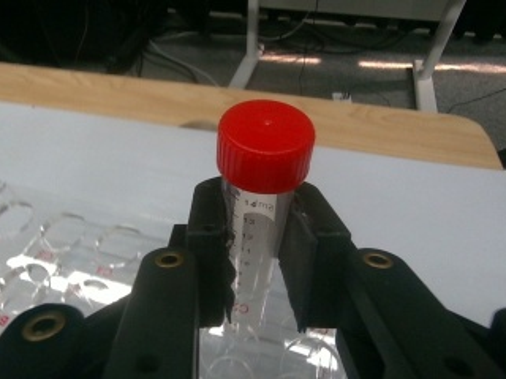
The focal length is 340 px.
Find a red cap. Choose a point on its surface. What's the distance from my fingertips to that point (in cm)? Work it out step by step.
Where the fingertips would meet: pixel (246, 209), depth ≈ 11.2 cm
Red cap: pixel (264, 130), depth ≈ 6.0 cm
Forward = object depth − fingertip depth = 6.0 − 11.2 = -5.2 cm
Right of the fingertips ≈ -0.1 cm
Down from the fingertips ≈ -1.7 cm
Total distance = √(forward² + right² + down²) = √((-5.2)² + (-0.1)² + (-1.7)²) = 5.5 cm
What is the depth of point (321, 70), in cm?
155.6
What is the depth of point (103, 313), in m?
0.066
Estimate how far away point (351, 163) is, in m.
0.251
